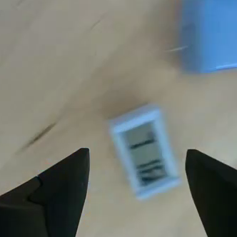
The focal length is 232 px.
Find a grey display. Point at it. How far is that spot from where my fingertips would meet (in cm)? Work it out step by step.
Where the fingertips would meet: at (136, 158), depth: about 11.0 cm
Grey display: at (145, 151), depth: about 15.9 cm
Forward = object depth - fingertip depth = 15.9 - 11.0 = 4.9 cm
Right of the fingertips: about 1.0 cm
Down from the fingertips: about 0.4 cm
Total distance = sqrt(forward^2 + right^2 + down^2) = sqrt(4.9^2 + 1.0^2 + 0.4^2) = 5.0 cm
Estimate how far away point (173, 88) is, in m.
0.166
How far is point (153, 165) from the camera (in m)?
0.164
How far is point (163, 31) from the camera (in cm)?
15.3
